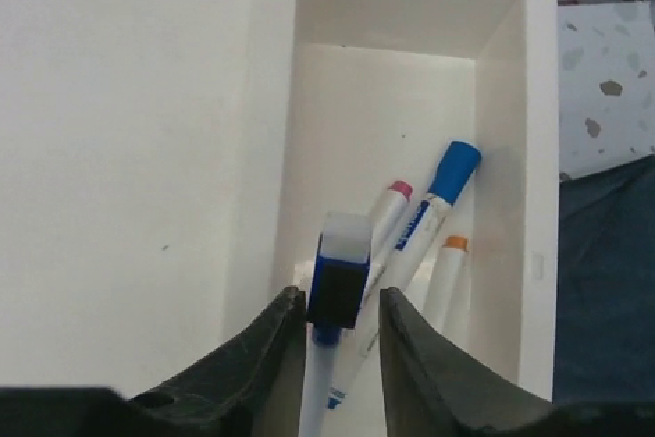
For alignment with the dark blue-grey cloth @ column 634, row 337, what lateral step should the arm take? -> right: 8.8 in
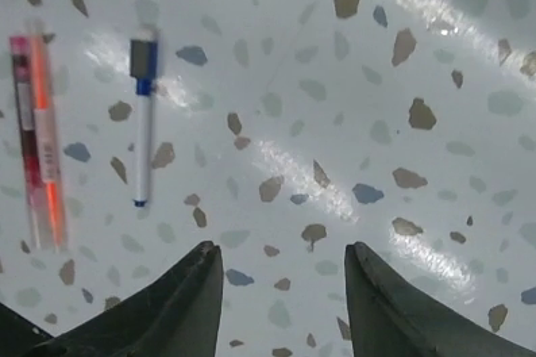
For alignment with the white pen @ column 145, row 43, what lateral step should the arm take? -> left: 3.2 in
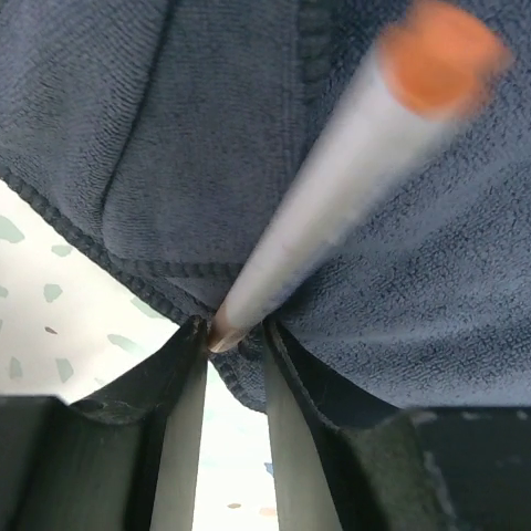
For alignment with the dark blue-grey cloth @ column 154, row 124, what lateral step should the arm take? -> left: 0.8 in
